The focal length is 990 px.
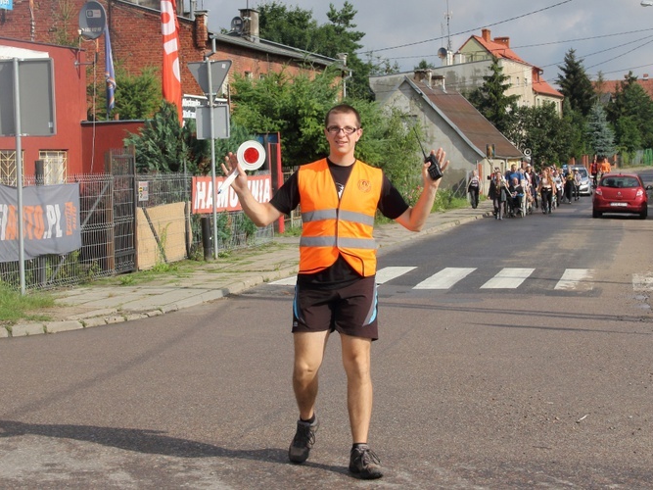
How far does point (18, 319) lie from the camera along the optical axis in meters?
10.9

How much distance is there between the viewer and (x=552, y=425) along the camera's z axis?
616 cm

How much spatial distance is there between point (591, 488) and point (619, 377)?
121 inches

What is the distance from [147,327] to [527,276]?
7145 mm

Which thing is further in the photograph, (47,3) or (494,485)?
(47,3)

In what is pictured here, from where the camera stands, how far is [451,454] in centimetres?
548

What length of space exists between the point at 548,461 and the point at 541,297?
8.14 metres

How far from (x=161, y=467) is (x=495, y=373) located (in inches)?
136

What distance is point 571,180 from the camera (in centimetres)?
4818

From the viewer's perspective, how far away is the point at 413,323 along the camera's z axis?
35.6 ft

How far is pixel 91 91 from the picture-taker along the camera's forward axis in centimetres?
3928

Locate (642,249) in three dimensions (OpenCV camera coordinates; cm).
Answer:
(666, 9, 2091)

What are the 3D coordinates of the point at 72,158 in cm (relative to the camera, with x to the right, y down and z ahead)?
(-697, -238, 2720)

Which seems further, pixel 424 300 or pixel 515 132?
pixel 515 132

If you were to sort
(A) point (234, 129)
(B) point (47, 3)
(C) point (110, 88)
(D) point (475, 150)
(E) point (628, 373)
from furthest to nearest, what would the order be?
(D) point (475, 150) > (B) point (47, 3) > (C) point (110, 88) > (A) point (234, 129) > (E) point (628, 373)

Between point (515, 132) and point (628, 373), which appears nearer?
point (628, 373)

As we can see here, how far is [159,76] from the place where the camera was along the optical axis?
1615 inches

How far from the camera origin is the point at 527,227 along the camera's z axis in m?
29.2

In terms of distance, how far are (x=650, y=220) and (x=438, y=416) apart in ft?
91.8

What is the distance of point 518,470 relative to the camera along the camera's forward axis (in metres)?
5.14

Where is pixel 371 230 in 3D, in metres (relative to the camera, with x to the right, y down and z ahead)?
(0.24, -0.08, 5.33)

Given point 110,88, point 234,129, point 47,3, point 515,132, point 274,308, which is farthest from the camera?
point 515,132

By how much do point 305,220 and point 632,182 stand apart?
3019 centimetres
